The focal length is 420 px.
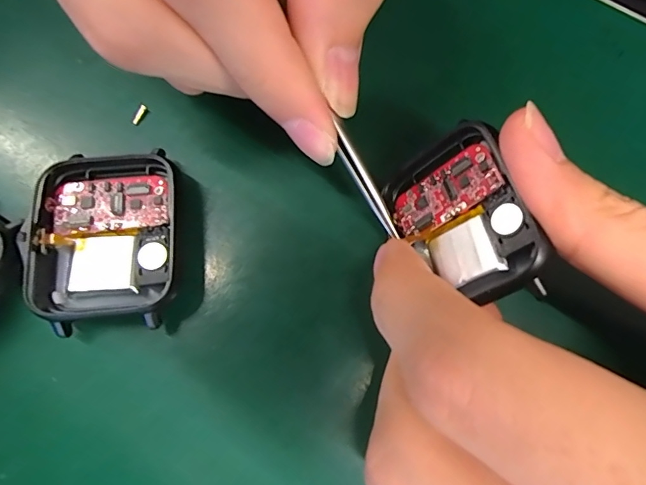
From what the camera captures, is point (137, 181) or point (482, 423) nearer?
point (482, 423)

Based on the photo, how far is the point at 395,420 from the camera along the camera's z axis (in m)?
0.075

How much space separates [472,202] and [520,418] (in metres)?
0.060

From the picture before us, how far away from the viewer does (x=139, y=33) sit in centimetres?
9.0

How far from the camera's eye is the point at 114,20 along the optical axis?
0.088 metres

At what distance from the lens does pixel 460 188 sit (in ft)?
0.339

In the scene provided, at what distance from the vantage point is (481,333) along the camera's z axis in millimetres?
60

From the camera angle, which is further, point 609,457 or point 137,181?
point 137,181

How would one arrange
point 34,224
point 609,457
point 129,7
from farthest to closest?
point 34,224, point 129,7, point 609,457

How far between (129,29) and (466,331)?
0.087 metres

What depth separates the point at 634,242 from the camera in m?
0.075

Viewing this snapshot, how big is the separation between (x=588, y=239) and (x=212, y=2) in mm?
87

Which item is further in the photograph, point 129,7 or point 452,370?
point 129,7

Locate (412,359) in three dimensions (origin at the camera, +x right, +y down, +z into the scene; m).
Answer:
(0.014, 0.018, 0.065)

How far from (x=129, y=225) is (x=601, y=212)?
114 mm

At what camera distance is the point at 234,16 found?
0.087 metres

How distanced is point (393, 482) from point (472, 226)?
0.059 m

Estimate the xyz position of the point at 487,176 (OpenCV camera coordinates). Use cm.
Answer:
(4.0, -1.6, 9.9)

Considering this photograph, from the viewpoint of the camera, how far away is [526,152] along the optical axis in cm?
8.4

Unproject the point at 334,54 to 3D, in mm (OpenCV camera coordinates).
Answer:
(3, -44, 99)

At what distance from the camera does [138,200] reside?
4.74 inches

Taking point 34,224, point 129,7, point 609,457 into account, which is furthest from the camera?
point 34,224

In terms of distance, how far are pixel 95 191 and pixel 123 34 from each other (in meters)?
0.047
